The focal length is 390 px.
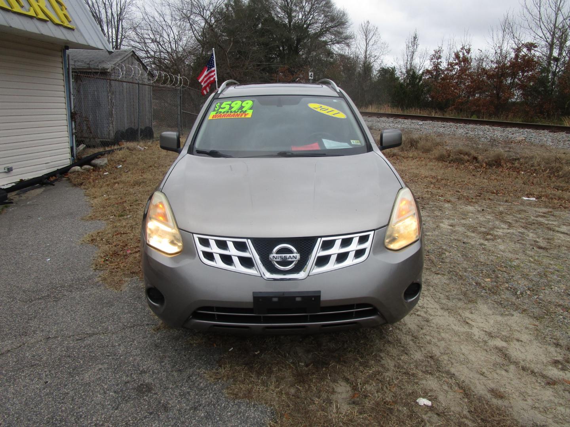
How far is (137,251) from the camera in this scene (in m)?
4.25

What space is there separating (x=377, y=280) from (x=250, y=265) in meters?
0.68

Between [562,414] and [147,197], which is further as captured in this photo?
[147,197]

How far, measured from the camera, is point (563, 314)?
3068mm

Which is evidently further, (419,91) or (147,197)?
(419,91)

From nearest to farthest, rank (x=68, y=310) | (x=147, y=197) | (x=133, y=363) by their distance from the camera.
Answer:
(x=133, y=363), (x=68, y=310), (x=147, y=197)

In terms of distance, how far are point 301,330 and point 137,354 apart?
45.7 inches

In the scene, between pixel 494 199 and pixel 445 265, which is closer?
pixel 445 265

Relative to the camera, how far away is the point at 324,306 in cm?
207

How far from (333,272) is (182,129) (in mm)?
15716

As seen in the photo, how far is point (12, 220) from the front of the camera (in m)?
5.66

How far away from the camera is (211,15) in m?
27.5

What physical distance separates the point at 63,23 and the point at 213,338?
294 inches

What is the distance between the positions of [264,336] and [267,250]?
59 cm

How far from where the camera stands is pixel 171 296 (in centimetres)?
218

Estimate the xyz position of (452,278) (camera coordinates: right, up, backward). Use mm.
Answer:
(1564, -605, -3676)

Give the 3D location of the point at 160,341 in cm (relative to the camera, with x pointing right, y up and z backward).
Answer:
(-85, -88, -269)

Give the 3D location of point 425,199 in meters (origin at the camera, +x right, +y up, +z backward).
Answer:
(2.40, 0.23, -6.72)

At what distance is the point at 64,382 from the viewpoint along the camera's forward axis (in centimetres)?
228

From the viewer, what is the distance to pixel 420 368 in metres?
2.41

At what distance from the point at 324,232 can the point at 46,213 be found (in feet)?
17.8

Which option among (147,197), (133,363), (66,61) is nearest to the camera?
(133,363)

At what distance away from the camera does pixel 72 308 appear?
123 inches
